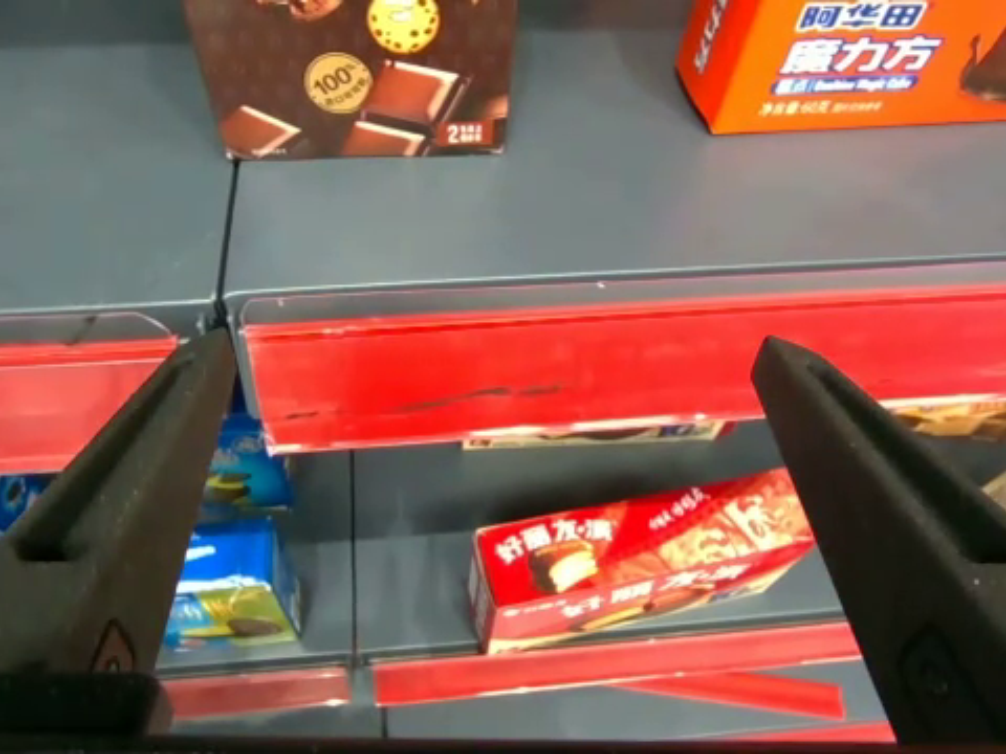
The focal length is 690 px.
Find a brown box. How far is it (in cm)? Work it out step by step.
Pixel: (342, 76)
Edge pixels: (206, 79), (508, 79)
Span in pixels = 508 - 206 = 302 px
Real span: about 8.9 cm
Depth = focal length * real span / span in pixels = 690 * 8.9 / 302 = 20.3 cm
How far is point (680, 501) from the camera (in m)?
0.47
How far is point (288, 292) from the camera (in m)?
0.19
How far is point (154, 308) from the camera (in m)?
0.19
